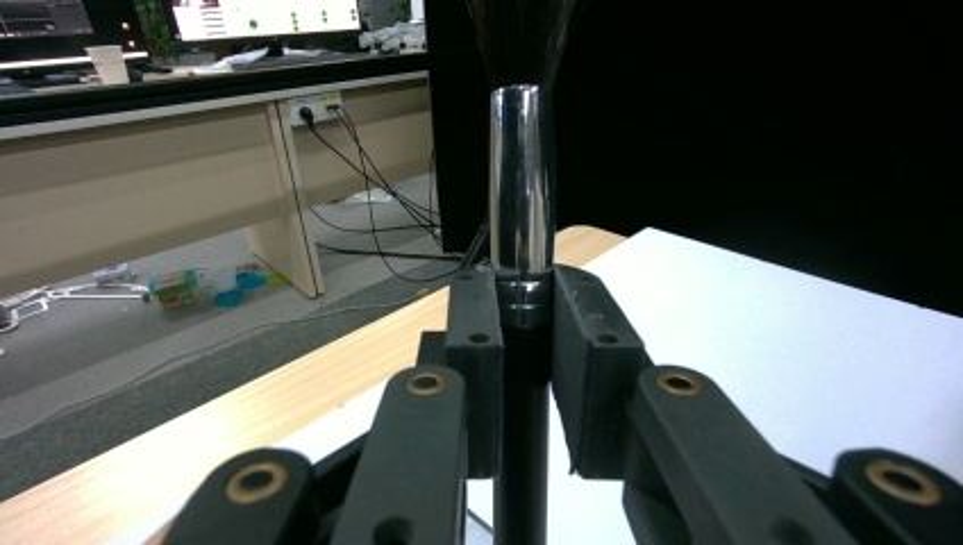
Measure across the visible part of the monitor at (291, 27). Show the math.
Real size ≈ 58.6 cm
Endpoints: (171, 27), (359, 27)
Size in pixels = 359 - 171 = 188 px
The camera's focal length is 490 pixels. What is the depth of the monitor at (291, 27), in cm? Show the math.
Distance from the camera = focal length · real size / size in pixels = 490 · 58.6 / 188 = 152.7 cm
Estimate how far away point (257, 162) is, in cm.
142.9
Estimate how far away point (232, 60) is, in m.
1.531
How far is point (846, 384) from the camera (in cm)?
33.1
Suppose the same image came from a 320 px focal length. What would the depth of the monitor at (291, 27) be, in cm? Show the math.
Distance from the camera = focal length · real size / size in pixels = 320 · 58.6 / 188 = 99.7 cm
